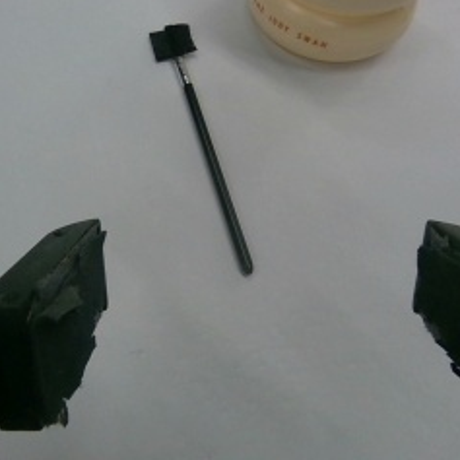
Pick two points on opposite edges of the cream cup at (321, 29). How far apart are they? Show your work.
Real size ≈ 8.0 cm
Opposite edges: (262, 29), (404, 29)
Size in pixels = 404 - 262 = 142 px
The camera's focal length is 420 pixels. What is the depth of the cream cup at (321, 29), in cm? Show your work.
Depth = focal length × real size / size in pixels = 420 × 8.0 / 142 = 23.7 cm
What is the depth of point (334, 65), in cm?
25.8
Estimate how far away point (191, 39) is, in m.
0.254
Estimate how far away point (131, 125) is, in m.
0.231
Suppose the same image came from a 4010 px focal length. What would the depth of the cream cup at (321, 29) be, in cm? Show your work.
Depth = focal length × real size / size in pixels = 4010 × 8.0 / 142 = 225.9 cm
